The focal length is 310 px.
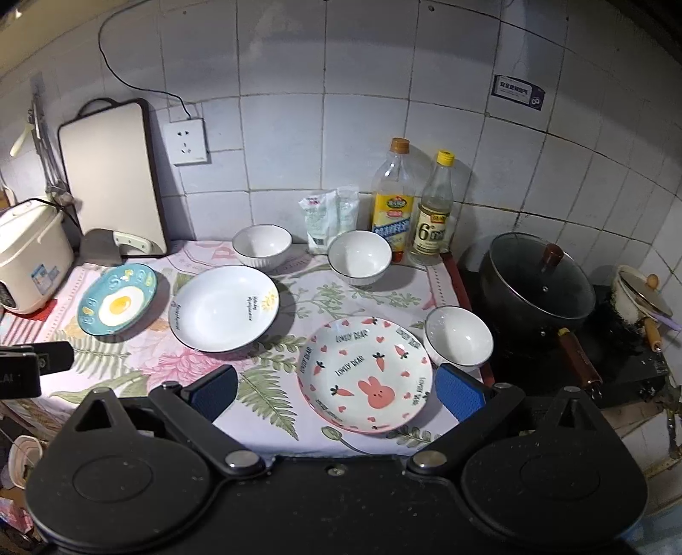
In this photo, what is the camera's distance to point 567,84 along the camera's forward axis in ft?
1.291

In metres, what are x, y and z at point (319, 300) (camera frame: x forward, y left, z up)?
(0.584, 0.029, -0.007)

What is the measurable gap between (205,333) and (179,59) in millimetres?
503

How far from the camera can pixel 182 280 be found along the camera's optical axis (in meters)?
0.605

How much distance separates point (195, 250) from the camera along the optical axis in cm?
67.0

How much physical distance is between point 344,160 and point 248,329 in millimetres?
359

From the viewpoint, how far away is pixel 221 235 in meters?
0.695

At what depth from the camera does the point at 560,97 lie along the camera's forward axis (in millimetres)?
419

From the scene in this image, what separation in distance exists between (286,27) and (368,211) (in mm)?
403

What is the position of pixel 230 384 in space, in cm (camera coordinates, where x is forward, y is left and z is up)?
(12.3, 4.3, -3.7)

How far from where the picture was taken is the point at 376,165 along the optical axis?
1.882 feet

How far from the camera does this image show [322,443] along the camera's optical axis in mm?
399

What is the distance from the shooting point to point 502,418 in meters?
0.070

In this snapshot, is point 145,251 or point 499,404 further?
point 145,251

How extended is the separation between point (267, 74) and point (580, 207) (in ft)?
2.495

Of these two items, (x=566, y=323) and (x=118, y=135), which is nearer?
(x=566, y=323)

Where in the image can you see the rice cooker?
(30, 263)

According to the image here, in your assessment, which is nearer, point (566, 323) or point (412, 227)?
point (566, 323)
